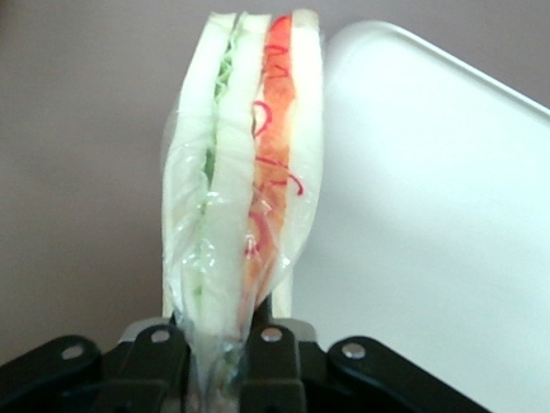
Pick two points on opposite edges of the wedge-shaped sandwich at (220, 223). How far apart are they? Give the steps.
Actual span ≈ 4.3 cm
Endpoints: (163, 223), (311, 223)
Apparent span = 311 - 163 = 148 px
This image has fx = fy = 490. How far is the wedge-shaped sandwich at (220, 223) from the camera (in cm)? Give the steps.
Distance from the camera = focal length · actual span / apparent span = 490 · 4.3 / 148 = 14.2 cm
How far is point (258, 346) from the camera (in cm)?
11.3
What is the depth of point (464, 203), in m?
0.343
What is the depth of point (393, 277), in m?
0.355
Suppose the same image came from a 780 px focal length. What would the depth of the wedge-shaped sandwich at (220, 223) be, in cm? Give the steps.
Distance from the camera = focal length · actual span / apparent span = 780 · 4.3 / 148 = 22.7 cm
